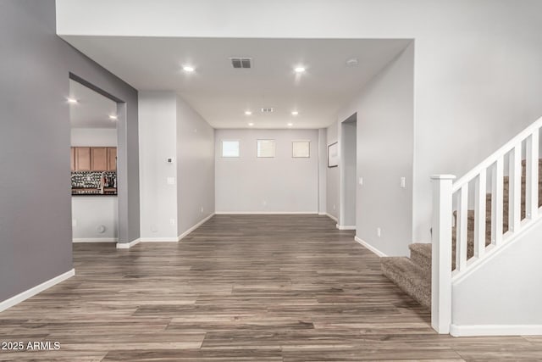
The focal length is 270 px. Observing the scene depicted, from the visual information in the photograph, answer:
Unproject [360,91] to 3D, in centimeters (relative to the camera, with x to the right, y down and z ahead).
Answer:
(156, -156, 465)

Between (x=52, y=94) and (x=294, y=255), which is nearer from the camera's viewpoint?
(x=52, y=94)

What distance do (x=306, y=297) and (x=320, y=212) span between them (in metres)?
6.14

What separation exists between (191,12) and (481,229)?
3429 mm

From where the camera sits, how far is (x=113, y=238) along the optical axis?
4.82 metres

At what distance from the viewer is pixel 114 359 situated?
1660mm

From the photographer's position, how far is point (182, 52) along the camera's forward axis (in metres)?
3.29

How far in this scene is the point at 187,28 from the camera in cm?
295

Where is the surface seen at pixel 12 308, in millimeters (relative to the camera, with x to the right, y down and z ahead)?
(-2271, 1115, 2344)

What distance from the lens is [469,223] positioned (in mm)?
2641

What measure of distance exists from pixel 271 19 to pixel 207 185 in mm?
5140

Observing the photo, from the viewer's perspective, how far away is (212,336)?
1.90 m

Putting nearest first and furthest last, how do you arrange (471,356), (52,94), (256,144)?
1. (471,356)
2. (52,94)
3. (256,144)

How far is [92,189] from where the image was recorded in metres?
7.57

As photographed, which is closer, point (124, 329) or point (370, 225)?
point (124, 329)

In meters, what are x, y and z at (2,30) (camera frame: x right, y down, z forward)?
(-2.36, -1.32, 2.35)

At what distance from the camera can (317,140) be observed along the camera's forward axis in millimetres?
8641

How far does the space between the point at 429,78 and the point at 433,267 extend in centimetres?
213

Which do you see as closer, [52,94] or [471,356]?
[471,356]

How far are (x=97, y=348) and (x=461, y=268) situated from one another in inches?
102

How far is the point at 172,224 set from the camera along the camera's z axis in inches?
192

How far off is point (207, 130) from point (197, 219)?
2531 mm

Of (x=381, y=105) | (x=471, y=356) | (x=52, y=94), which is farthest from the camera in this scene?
(x=381, y=105)
